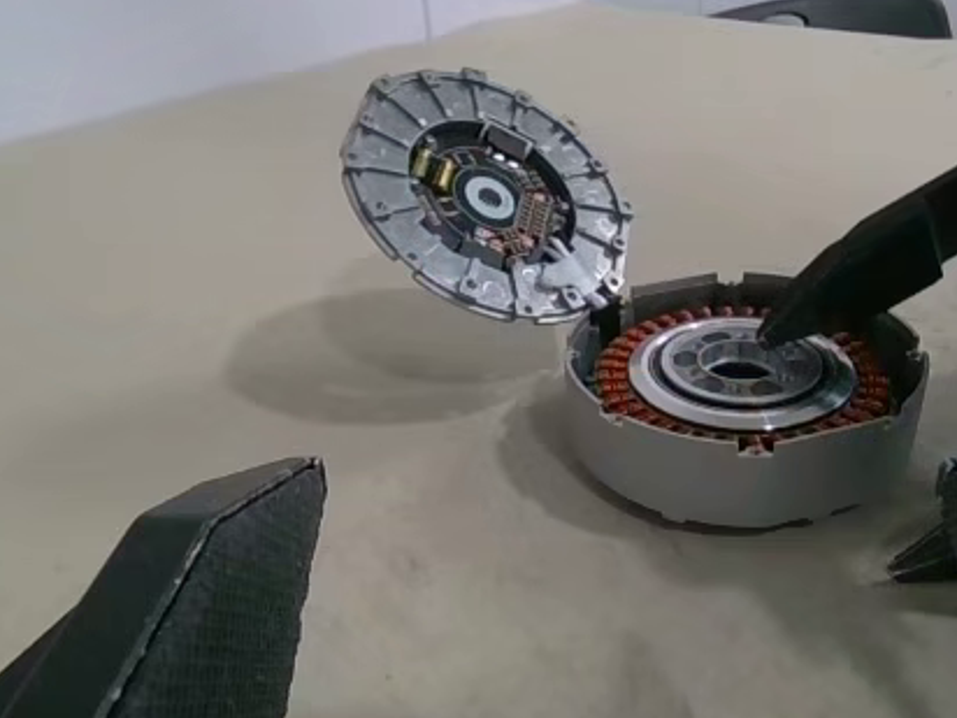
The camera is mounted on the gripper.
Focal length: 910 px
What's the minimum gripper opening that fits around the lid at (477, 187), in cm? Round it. 9 cm
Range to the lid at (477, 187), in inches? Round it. 11 in
